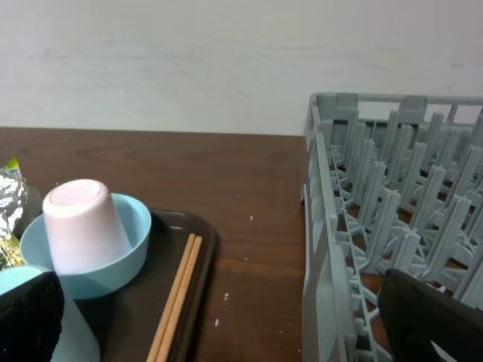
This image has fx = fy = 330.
The Euclidean distance from the gripper fingertips to the pale-blue cup at pixel column 90, row 285 is 8.7 inches.
For the fingers to line up with the small pale rounded cup at pixel column 71, row 342, the hand should shift 3.7 inches left.
The forward offset of the small pale rounded cup at pixel column 71, row 342 from the gripper's fingertips along the gripper's pointing direction is 3.1 inches.
